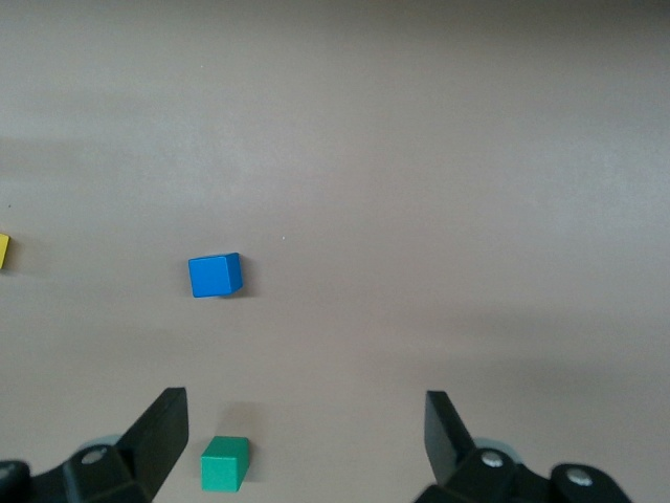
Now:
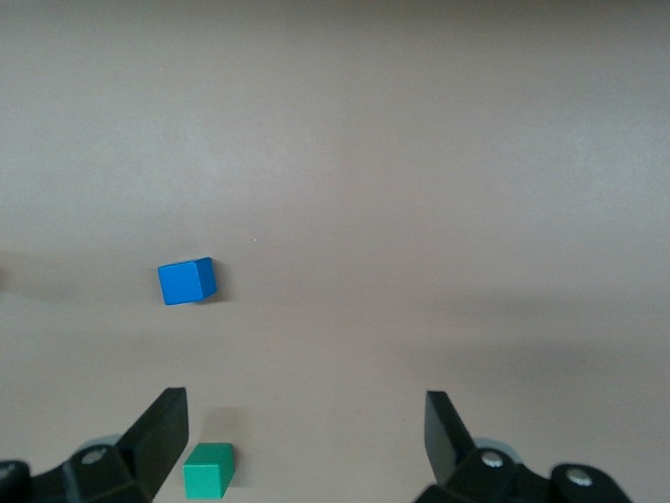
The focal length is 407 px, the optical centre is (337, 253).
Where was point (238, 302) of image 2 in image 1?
[263, 298]
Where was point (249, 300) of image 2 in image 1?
[274, 297]
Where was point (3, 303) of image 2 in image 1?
[32, 287]
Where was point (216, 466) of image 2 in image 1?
[233, 459]
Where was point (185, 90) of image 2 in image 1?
[224, 88]
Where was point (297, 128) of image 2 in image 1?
[332, 130]
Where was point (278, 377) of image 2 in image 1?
[299, 375]
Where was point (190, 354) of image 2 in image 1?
[212, 347]
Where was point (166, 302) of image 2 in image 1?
[195, 294]
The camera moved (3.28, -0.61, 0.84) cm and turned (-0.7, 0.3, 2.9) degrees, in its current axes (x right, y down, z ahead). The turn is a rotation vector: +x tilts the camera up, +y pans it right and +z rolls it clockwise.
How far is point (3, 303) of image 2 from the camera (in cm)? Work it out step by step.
Match in image 1: (32, 287)
Lens distortion: small
Without the rotation = (32, 287) rotated by (0.7, -0.3, -2.9) degrees = (31, 298)
Disparity in x = 31 - 3 = 28 px
Pixels from centre = 31 - 337 = -306 px
Depth = (focal length · move right - pixels from centre · move ahead) / disparity = (407 · 3.28 - (-306) · 0.84) / 28 = (1334.96 - (-257.04)) / 28 = 1592 / 28 = 56.9 cm
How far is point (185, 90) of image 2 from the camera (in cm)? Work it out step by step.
Match in image 1: (224, 88)
Lens distortion: small
Without the rotation = (224, 88) rotated by (0.7, -0.3, -2.9) degrees = (213, 88)
Disparity in x = 213 - 185 = 28 px
Pixels from centre = 213 - 337 = -124 px
Depth = (focal length · move right - pixels from centre · move ahead) / disparity = (407 · 3.28 - (-124) · 0.84) / 28 = (1334.96 - (-104.16)) / 28 = 1439.12 / 28 = 51.4 cm
